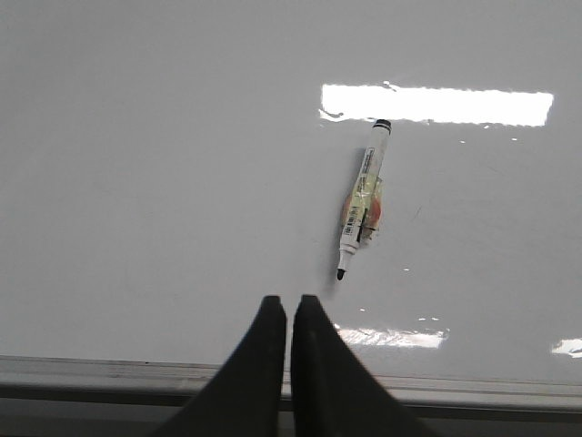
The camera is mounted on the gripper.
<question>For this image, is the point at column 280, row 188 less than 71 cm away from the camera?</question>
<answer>yes</answer>
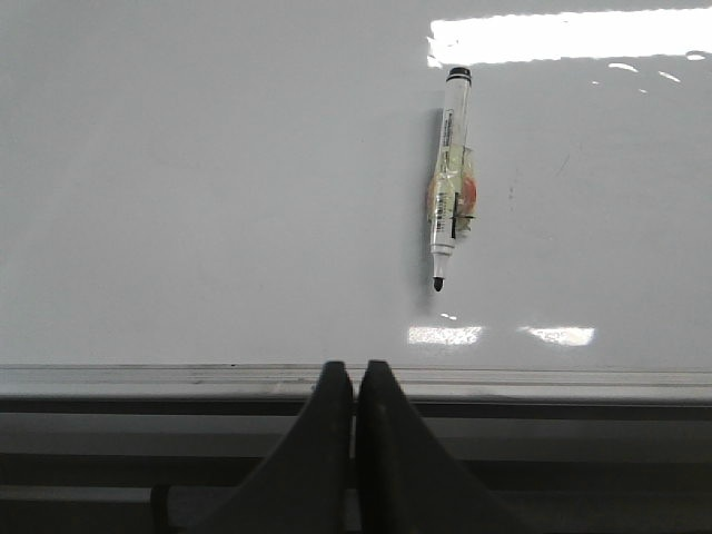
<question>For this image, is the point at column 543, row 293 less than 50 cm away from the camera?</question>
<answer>yes</answer>
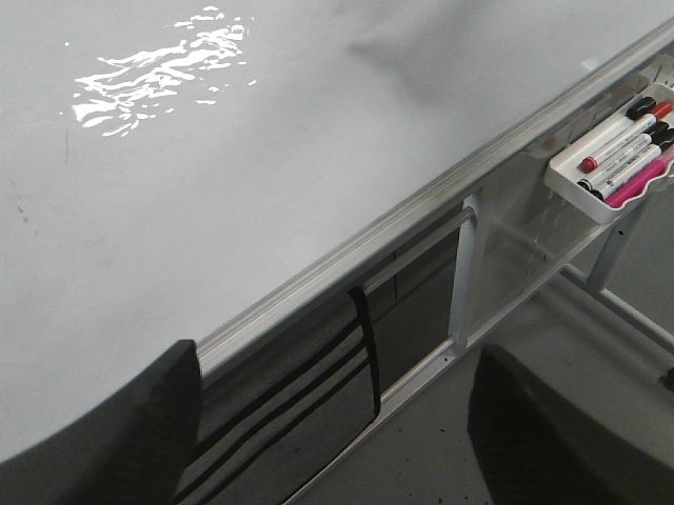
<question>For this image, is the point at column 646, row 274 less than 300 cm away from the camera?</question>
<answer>yes</answer>
